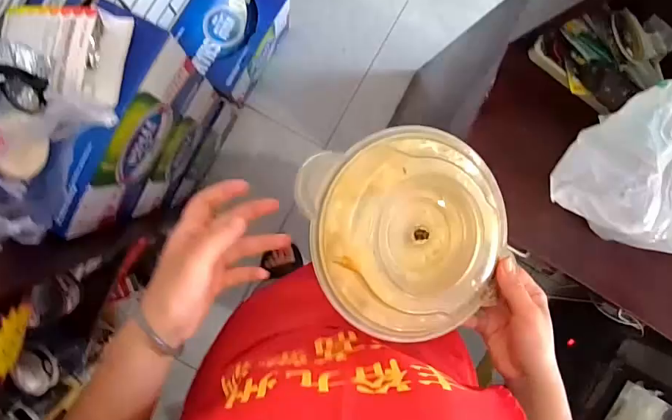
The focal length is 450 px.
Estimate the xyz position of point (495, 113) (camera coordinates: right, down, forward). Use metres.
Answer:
(0.227, -0.136, 0.602)

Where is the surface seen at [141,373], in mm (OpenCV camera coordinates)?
(-158, 134, 325)

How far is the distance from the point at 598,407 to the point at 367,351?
3.649ft

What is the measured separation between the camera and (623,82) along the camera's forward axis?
1.680 feet

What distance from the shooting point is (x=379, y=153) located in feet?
1.149

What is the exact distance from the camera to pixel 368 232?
1.101 ft

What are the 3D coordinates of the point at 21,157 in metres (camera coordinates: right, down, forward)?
(-0.347, -0.055, 0.407)

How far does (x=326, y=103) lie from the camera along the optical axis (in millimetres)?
1296

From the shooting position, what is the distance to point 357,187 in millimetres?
339

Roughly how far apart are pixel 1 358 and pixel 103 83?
1.097 ft

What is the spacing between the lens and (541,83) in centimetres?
59.8

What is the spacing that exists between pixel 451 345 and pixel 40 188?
543 mm

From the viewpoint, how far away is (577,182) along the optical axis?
1.555ft

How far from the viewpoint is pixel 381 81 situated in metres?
1.319

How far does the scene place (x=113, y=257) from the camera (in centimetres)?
69.6
